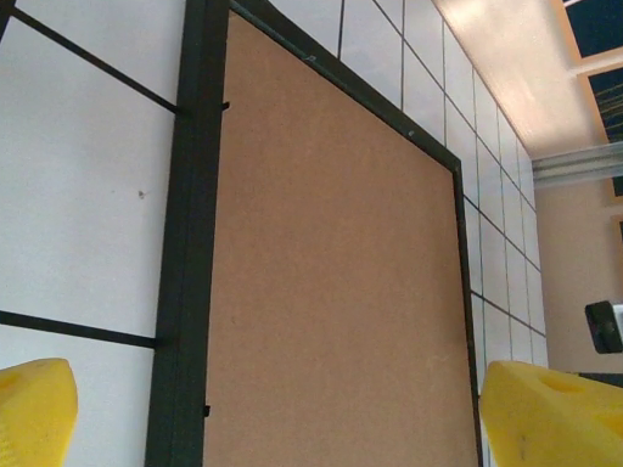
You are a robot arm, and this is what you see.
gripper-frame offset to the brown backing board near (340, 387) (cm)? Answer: right 3.7 centimetres, down 13.9 centimetres and forward 13.0 centimetres
